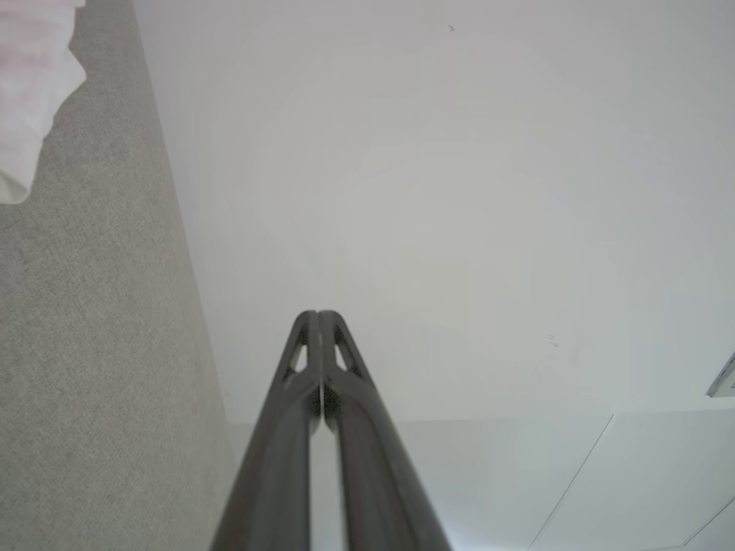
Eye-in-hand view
[request] Let me know the depth of the spot at pixel (x=130, y=468).
(A) 1.713 meters
(B) 0.906 meters
(C) 0.254 meters
(D) 0.480 meters
[reply] (C) 0.254 meters
[request] Work out how far the spot at pixel (x=109, y=222) is from the camera's viewpoint.
(A) 0.109 meters
(B) 0.234 meters
(C) 0.502 meters
[reply] (B) 0.234 meters
[request] Which object, the spot at pixel (x=19, y=498) or the spot at pixel (x=108, y=448), has more distance to the camera?
(A) the spot at pixel (x=19, y=498)
(B) the spot at pixel (x=108, y=448)
[reply] (B) the spot at pixel (x=108, y=448)
